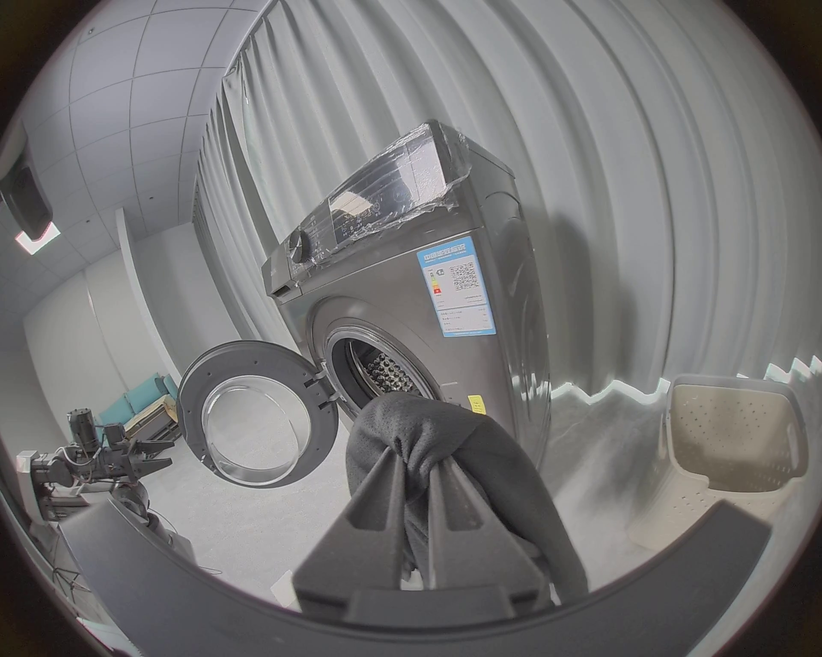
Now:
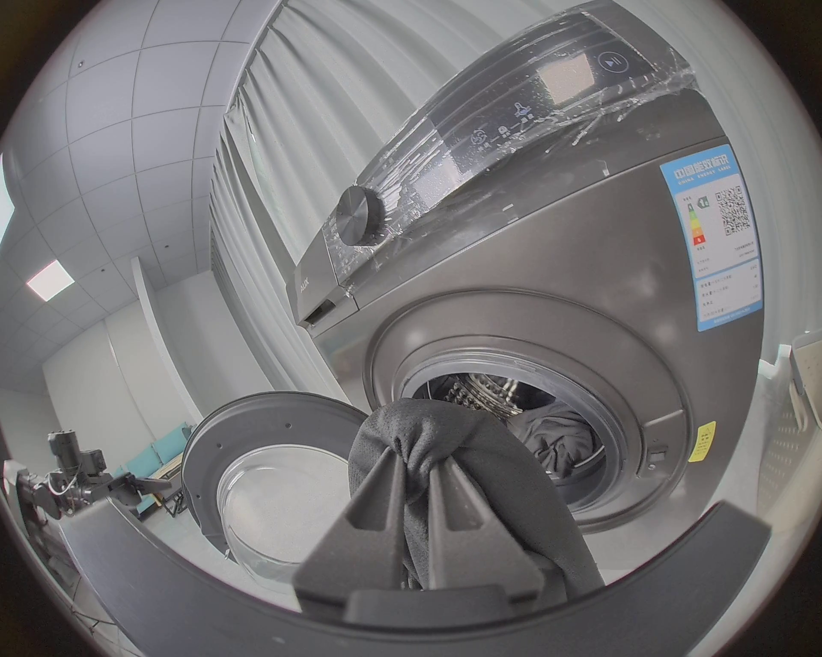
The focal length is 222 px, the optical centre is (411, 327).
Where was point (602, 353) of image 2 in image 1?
[407, 339]
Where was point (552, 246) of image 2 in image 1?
[375, 284]
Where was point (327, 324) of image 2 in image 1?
[285, 299]
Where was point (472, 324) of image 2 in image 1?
[353, 313]
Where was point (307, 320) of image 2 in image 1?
[274, 294]
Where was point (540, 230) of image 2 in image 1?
[370, 276]
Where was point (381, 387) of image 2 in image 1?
[317, 342]
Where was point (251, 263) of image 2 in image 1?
[233, 223]
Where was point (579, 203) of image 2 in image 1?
[384, 267]
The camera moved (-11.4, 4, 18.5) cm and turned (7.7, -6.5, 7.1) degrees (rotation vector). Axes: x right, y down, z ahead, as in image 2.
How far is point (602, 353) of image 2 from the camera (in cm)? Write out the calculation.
In image 1: (407, 339)
Lens distortion: too large to triangulate
Depth ≈ 14.2 cm
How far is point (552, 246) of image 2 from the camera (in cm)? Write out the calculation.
In image 1: (375, 284)
Lens distortion: too large to triangulate
Depth ≈ 12.9 cm
